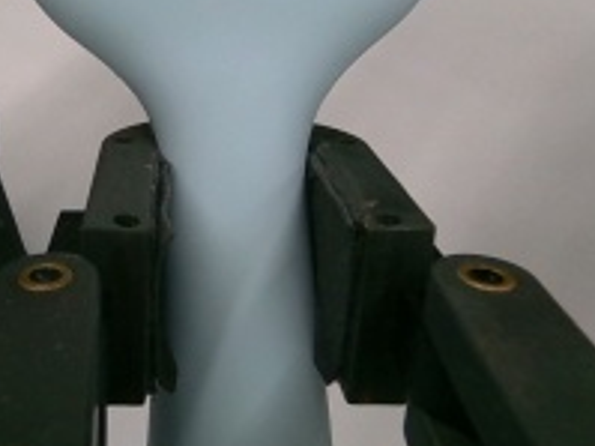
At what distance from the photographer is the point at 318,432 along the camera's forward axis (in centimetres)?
10.4

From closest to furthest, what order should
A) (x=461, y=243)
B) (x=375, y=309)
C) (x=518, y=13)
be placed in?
1. (x=375, y=309)
2. (x=461, y=243)
3. (x=518, y=13)

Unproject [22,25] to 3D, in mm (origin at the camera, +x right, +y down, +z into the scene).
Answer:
(-165, -119, 362)

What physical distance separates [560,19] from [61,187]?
1.040 feet

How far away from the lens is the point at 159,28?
0.301ft

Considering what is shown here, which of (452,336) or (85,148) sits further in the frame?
(85,148)

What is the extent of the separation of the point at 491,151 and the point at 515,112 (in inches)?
1.35

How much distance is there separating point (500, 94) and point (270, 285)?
0.31m

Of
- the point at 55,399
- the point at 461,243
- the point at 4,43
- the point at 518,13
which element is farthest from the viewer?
the point at 518,13

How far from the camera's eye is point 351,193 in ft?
0.30

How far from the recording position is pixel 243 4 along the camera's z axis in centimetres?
9.1

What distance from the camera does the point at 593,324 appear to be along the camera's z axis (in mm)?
299

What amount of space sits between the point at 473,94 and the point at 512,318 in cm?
31.9

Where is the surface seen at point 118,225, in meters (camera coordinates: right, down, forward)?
(-0.022, 0.000, 0.078)

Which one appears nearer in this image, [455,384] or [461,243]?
[455,384]

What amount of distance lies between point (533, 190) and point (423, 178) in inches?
2.09

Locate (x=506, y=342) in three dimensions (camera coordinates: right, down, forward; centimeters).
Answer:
(2.0, 1.2, 6.9)

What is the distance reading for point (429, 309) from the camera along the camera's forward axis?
0.08m

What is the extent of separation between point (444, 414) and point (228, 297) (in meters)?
0.03

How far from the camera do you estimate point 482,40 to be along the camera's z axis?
40.1 centimetres

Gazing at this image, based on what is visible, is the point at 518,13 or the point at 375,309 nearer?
the point at 375,309

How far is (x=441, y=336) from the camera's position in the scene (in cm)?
7.7

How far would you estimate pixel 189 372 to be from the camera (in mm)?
98
